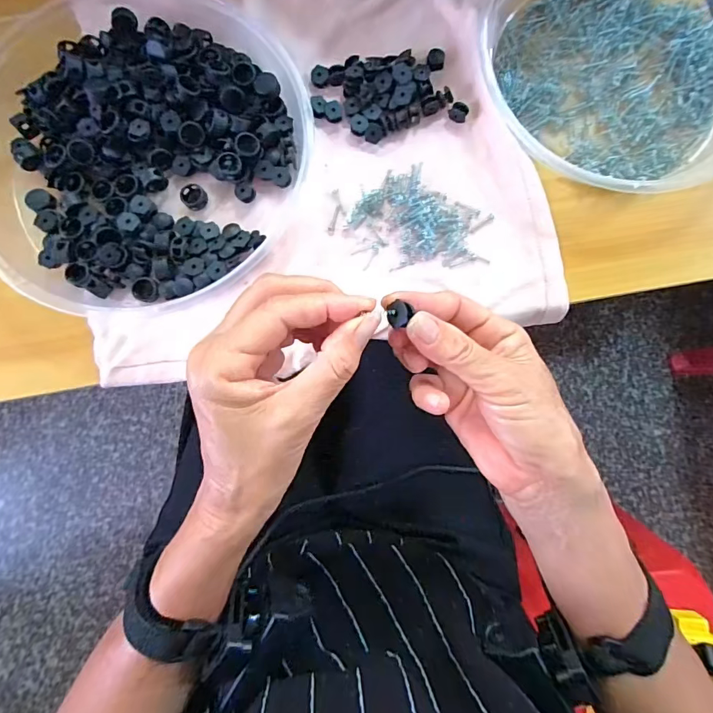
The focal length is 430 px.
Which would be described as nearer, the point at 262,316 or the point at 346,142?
the point at 262,316

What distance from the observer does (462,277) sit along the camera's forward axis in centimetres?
30.3

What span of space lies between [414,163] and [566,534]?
255mm

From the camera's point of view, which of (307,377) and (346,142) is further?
(346,142)

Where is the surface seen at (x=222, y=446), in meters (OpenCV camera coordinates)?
(-0.062, 0.040, 0.204)

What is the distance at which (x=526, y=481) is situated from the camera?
235 mm

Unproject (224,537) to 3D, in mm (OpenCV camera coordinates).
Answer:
(-65, 86, 222)

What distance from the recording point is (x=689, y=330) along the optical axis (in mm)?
823

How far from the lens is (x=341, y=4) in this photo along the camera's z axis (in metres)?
0.305

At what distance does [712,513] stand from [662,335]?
0.333 metres

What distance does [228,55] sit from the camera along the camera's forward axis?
11.51 inches

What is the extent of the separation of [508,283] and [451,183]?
0.274 feet

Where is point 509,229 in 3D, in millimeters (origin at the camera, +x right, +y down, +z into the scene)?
(110, -94, 302)

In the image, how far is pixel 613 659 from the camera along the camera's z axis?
25.5cm

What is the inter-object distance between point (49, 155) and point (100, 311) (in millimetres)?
118

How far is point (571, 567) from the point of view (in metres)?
0.251

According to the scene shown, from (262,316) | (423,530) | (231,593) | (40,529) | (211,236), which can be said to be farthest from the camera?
(40,529)

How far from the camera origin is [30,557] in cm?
82.2

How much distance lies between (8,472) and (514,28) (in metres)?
1.029

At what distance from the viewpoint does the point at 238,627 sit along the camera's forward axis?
0.828 feet

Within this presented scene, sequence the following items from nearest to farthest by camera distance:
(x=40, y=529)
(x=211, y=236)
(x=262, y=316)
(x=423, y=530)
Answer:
(x=262, y=316) → (x=211, y=236) → (x=423, y=530) → (x=40, y=529)

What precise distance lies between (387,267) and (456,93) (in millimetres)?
143

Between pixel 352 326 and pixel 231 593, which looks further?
pixel 231 593
